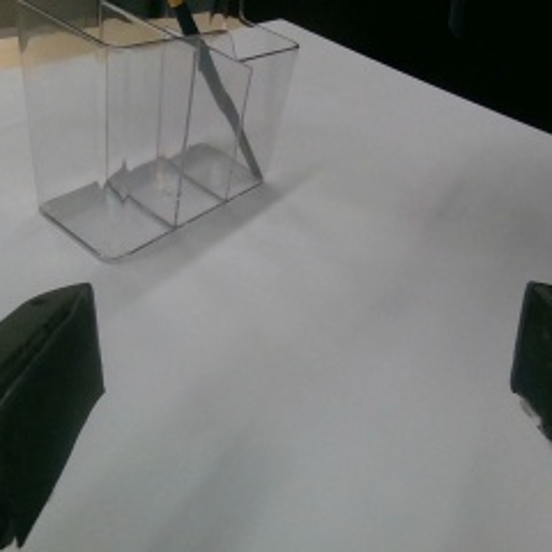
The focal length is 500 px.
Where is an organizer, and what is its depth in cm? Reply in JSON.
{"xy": [157, 100], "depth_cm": 19.9}
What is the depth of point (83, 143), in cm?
20.3
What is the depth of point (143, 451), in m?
0.172
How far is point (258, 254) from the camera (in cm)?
26.4
